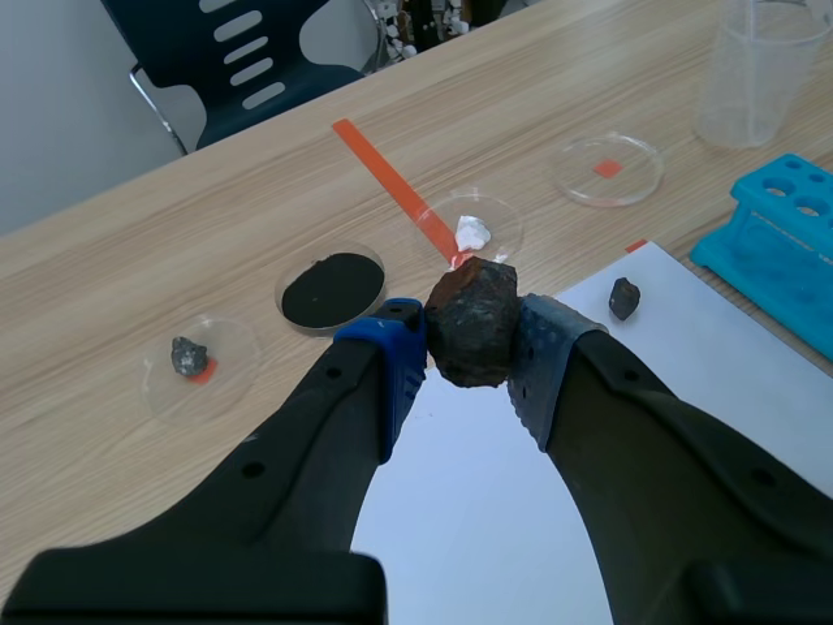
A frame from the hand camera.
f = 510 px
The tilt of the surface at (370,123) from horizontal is 0°.
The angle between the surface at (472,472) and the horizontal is 0°.
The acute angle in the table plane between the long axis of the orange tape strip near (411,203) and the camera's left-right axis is 61°.
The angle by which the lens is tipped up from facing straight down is 38°.
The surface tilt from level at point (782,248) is 78°.
